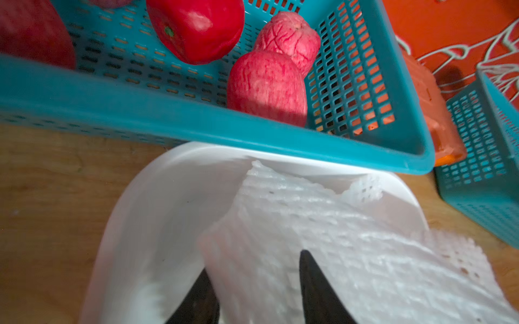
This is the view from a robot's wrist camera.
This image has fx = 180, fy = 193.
Question: Current distance from fingertips to the round red apple @ (265, 84), in inches?
Answer: 4.2 in

Question: tcp to the teal basket @ (478, 184) along the approach axis, how far
I need it in inches.
Answer: 6.8 in

Question: Must the end effector translate rightward to align with the teal basket @ (478, 184)? Return a boolean.
Answer: True

